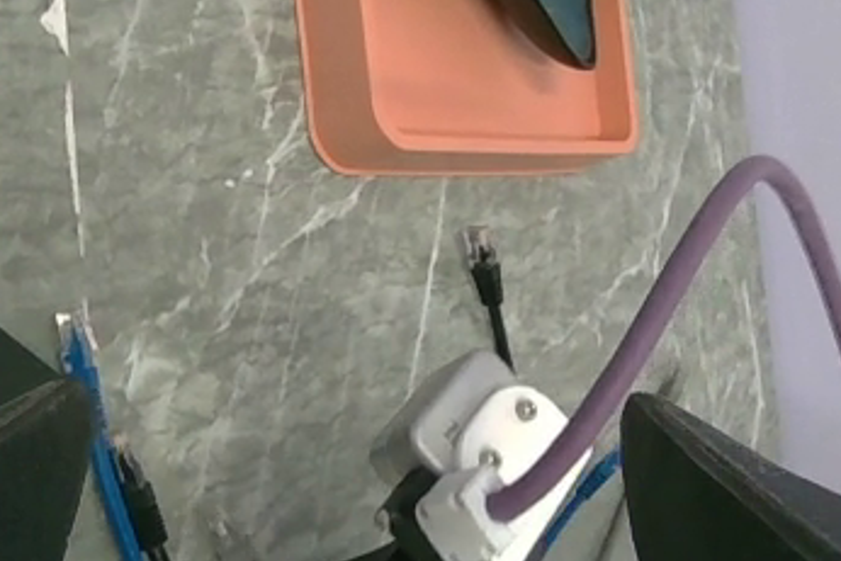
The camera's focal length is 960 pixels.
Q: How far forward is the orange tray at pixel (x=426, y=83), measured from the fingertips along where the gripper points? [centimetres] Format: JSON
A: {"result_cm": 29.5}
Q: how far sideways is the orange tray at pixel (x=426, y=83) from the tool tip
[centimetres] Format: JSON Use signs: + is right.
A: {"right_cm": 2.1}
